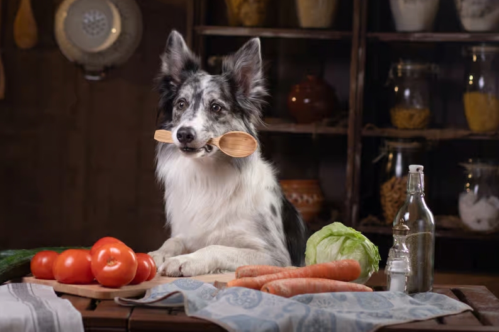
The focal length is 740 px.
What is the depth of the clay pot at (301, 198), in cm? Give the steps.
Edges: (286, 197), (323, 197)
True size ≈ 18.8 cm
Size in the image = 323 - 286 = 37 px
Distance from the camera = focal length * true size / size in the image = 740 * 18.8 / 37 = 376.0 cm
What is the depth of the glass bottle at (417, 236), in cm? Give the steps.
Edges: (408, 167), (432, 287)
True size ≈ 31.0 cm
Size in the image = sqrt((432 - 408)^2 + (287 - 167)^2) = 122 px
Distance from the camera = focal length * true size / size in the image = 740 * 31.0 / 122 = 188.0 cm
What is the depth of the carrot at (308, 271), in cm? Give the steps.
Edges: (227, 282), (360, 274)
True size ≈ 34.1 cm
Size in the image = sqrt((360 - 227)^2 + (282 - 274)^2) = 133 px
Distance from the camera = focal length * true size / size in the image = 740 * 34.1 / 133 = 189.7 cm
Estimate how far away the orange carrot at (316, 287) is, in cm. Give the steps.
Edges: (261, 291), (361, 284)
True size ≈ 24.6 cm
Size in the image = sqrt((361 - 261)^2 + (291 - 284)^2) = 100 px
Distance from the camera = focal length * true size / size in the image = 740 * 24.6 / 100 = 182.0 cm
